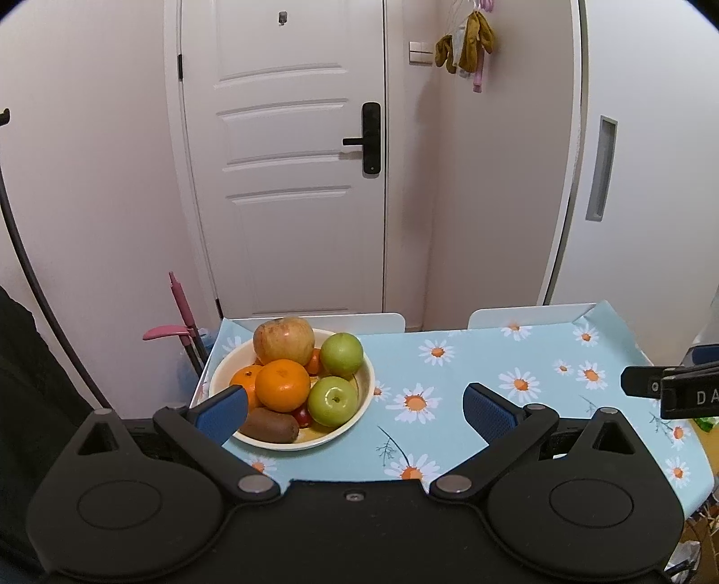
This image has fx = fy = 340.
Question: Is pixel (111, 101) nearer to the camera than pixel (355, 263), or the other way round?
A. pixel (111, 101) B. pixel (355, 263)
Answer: A.

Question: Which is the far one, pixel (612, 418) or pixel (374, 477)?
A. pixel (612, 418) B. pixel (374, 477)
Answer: B.

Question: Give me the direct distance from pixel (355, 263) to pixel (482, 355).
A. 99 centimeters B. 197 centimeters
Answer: A.

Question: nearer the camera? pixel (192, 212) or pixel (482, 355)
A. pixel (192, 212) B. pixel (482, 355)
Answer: B.

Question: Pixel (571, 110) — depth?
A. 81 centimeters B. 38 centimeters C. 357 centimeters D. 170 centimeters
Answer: B.

